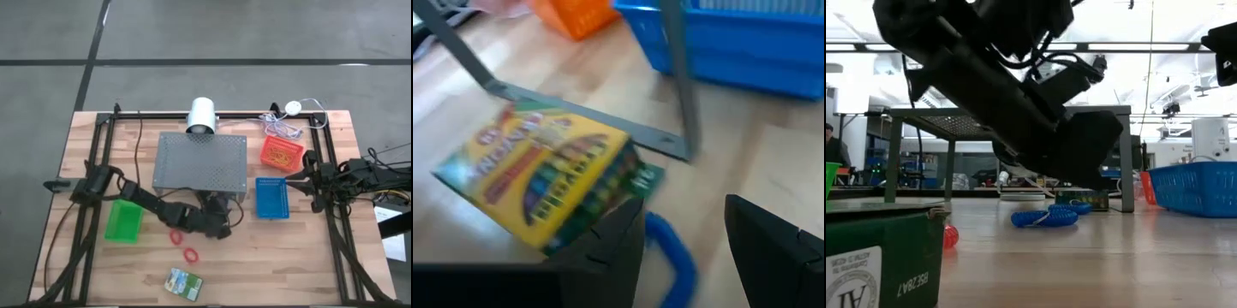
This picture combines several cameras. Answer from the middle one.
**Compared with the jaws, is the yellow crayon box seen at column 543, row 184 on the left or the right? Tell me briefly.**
For the yellow crayon box seen at column 543, row 184, it's left.

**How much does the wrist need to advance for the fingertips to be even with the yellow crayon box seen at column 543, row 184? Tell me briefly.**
Around 29 mm to go.

